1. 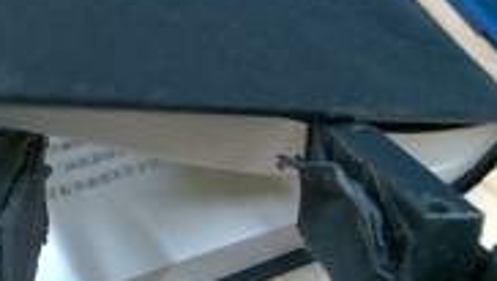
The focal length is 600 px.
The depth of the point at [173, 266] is 13.5 cm.
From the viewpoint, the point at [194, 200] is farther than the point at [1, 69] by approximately 8.0 cm.
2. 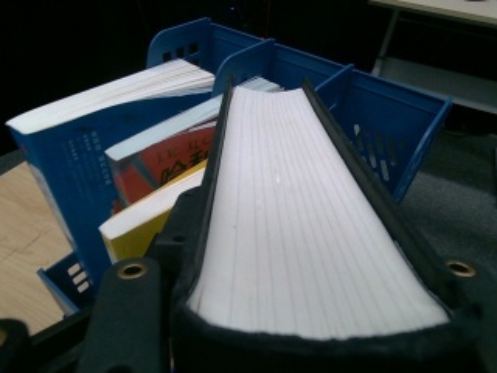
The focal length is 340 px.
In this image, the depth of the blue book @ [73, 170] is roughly 27.3 cm.
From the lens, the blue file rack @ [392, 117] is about 29.6 cm away.
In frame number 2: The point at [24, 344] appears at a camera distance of 5.7 cm.
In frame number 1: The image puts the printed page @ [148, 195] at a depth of 14.4 cm.
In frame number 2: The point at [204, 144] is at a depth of 26.8 cm.
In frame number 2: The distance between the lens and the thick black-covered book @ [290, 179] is 9.5 cm.
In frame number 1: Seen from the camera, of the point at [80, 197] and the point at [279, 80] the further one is the point at [80, 197].
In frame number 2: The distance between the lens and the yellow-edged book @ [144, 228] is 21.3 cm.
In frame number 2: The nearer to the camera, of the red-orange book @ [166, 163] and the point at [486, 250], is the red-orange book @ [166, 163].
